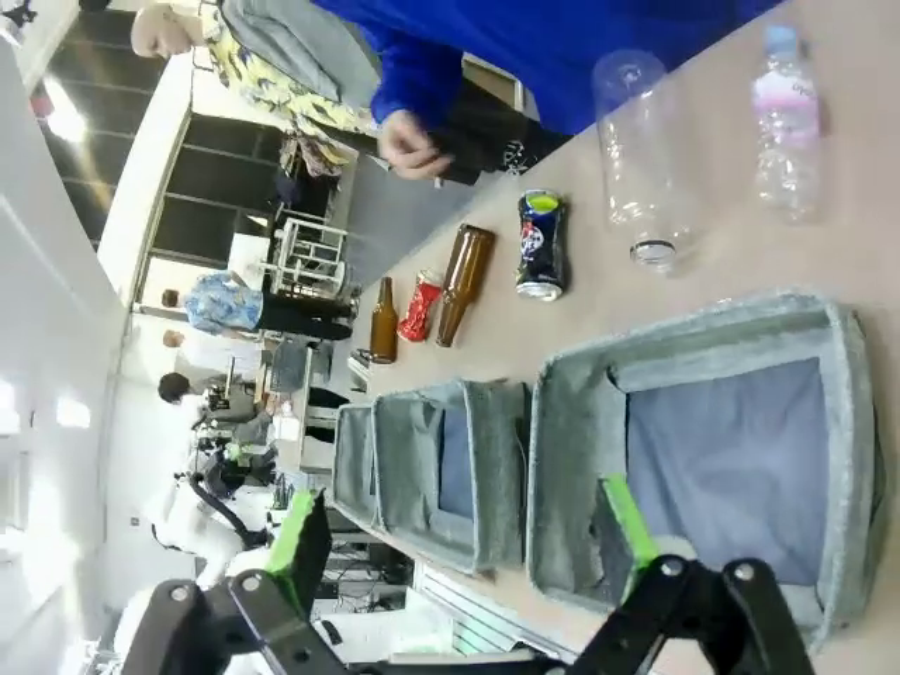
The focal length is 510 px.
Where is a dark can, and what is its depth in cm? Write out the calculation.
Pixel: (539, 248)
Opposite edges: (542, 190), (542, 300)
Apparent size = 300 - 190 = 110 px
Real size ~ 13.2 cm
Distance from the camera = focal length * real size / apparent size = 510 * 13.2 / 110 = 61.2 cm
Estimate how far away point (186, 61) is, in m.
5.338
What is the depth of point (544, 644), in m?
0.676
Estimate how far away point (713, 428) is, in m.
0.367
